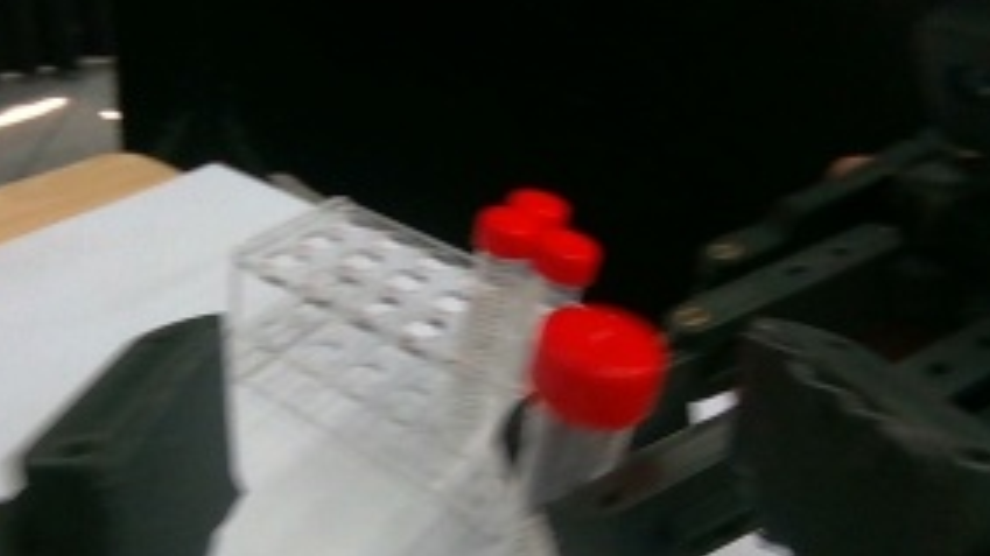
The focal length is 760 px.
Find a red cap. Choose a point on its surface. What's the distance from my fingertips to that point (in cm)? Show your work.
Where the fingertips would meet: pixel (478, 390), depth ≈ 11.4 cm
Red cap: pixel (599, 365), depth ≈ 12.0 cm
Forward = object depth - fingertip depth = 12.0 - 11.4 = 0.6 cm
Right of the fingertips ≈ 2.0 cm
Down from the fingertips ≈ -0.4 cm
Total distance = sqrt(forward^2 + right^2 + down^2) = sqrt(0.6^2 + 2.0^2 + (-0.4)^2) = 2.1 cm
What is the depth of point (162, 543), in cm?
7.6
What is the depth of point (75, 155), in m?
1.904
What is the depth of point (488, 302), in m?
0.281
